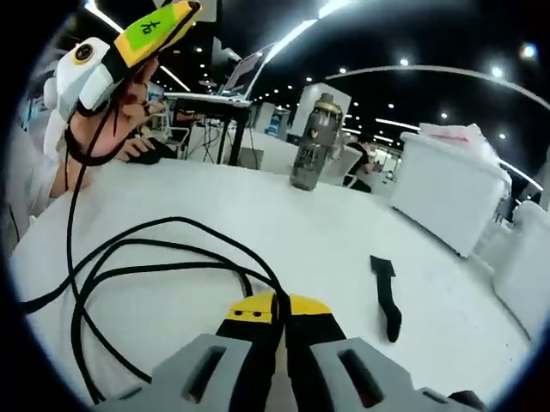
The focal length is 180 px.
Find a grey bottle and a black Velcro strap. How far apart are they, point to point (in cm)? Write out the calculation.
Grey bottle: pixel (314, 146), depth: about 40.5 cm
Black Velcro strap: pixel (387, 296), depth: about 15.4 cm
Offset in the image plane: about 24.0 cm
Depth offset = 40.5 - 15.4 = 25.1 cm
Distance = sqrt(offset in the image plane^2 + depth offset^2) = sqrt(24.0^2 + 25.1^2) = 34.7 cm
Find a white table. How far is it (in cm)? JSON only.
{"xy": [284, 215], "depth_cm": 28.3}
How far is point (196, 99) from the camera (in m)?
0.417
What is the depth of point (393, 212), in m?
0.549
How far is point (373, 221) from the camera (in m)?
0.389
